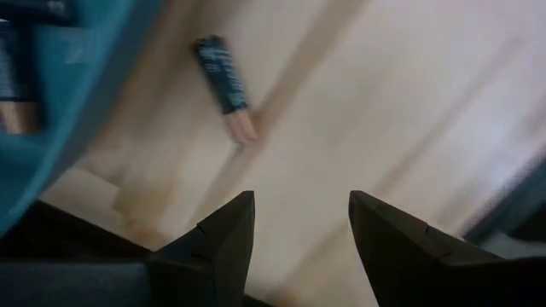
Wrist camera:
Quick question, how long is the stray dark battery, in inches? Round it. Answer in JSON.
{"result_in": 2}
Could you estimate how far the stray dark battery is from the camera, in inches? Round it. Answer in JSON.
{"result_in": 5}
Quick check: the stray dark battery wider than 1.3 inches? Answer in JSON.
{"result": false}
